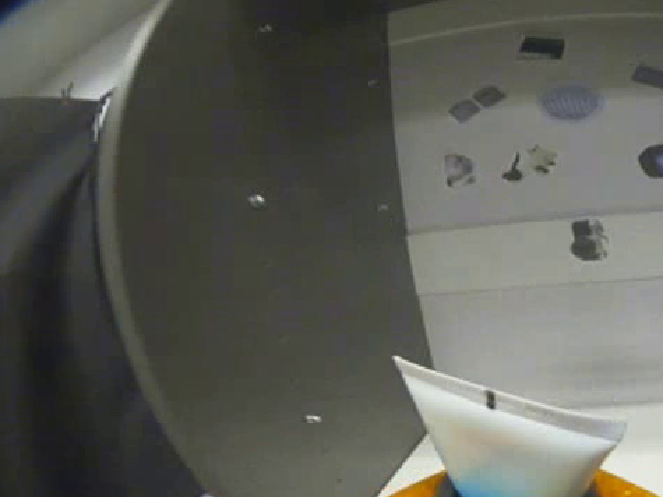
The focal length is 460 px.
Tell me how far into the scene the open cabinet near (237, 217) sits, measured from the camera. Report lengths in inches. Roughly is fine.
11
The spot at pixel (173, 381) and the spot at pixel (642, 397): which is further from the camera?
spot at pixel (642, 397)
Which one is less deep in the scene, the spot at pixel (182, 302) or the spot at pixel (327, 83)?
spot at pixel (182, 302)
